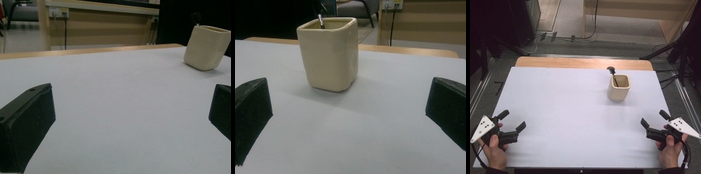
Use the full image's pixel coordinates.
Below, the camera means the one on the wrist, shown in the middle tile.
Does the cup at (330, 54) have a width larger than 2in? yes
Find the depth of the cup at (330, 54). roughly 9.1in
